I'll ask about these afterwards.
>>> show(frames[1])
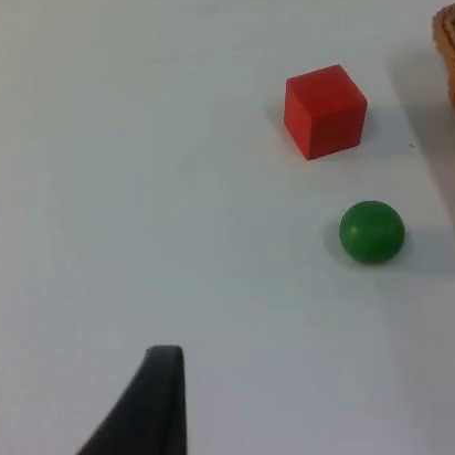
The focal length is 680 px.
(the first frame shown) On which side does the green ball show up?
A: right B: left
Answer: A
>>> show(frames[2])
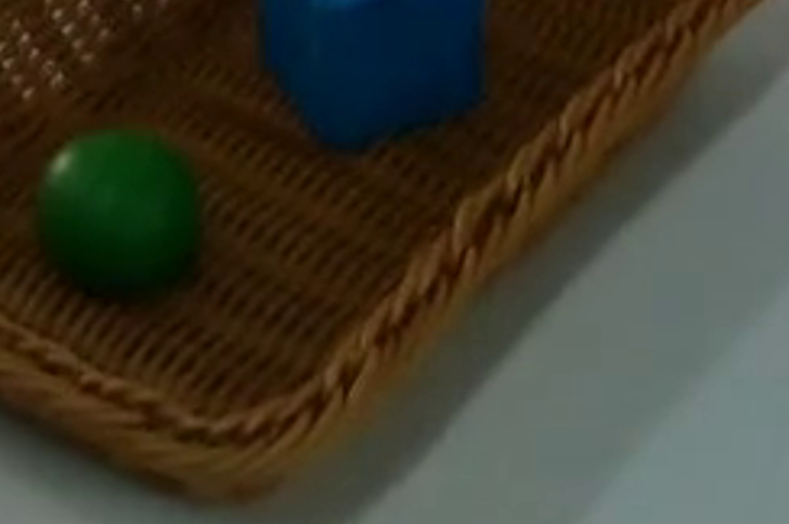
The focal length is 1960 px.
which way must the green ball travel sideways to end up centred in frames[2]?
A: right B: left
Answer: A
